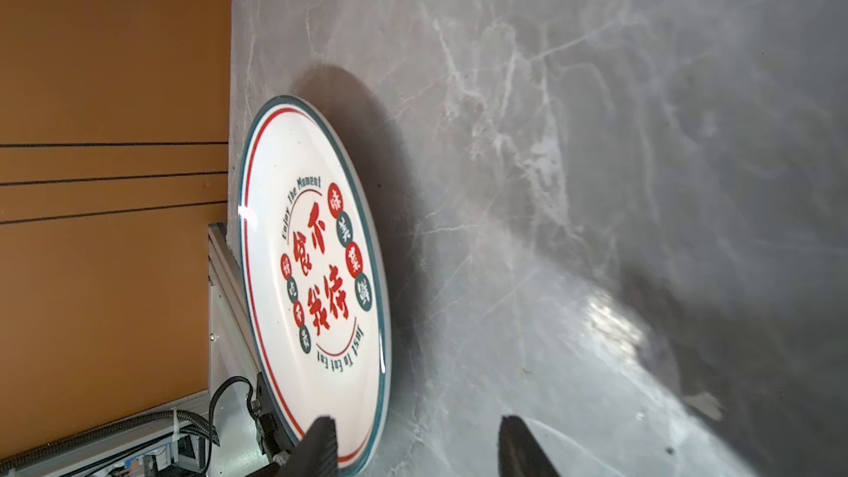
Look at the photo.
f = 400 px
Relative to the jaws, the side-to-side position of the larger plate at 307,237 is 0.064 m to the left.
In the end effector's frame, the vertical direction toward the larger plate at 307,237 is down.
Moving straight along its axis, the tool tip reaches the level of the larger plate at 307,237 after 0.153 m.
